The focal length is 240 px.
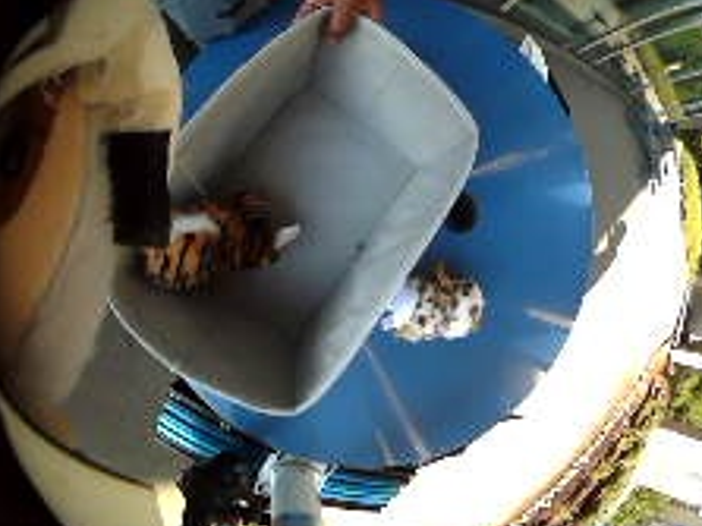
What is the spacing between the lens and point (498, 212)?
38.5 cm

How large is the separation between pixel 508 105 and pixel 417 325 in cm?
48.7

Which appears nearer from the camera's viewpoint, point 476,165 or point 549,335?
point 476,165

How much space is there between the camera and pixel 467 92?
1.135 feet

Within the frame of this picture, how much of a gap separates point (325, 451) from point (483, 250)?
0.477m

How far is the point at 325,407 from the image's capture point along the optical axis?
368mm

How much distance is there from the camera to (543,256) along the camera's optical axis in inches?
16.57

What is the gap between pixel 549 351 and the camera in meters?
0.464

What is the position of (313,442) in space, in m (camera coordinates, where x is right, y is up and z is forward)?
(-0.080, -0.321, 0.371)

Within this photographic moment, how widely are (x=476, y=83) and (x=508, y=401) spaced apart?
73.3 cm

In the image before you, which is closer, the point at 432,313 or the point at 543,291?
the point at 432,313

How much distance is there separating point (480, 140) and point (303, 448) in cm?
65.8

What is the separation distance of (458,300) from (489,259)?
5.70 inches

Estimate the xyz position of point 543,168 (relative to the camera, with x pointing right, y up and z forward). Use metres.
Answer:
(0.427, 0.209, 0.393)

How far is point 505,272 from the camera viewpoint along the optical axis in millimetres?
403

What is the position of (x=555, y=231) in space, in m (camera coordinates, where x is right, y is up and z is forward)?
(0.476, 0.065, 0.421)

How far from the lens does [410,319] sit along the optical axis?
0.296 meters

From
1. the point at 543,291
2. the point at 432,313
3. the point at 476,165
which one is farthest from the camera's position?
the point at 543,291

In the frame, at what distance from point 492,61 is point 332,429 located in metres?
0.813

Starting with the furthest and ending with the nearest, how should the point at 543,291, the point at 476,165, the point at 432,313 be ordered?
the point at 543,291
the point at 476,165
the point at 432,313

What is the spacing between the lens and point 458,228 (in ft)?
1.217

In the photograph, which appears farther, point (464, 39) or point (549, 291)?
point (549, 291)

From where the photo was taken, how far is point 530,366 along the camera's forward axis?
0.453 meters
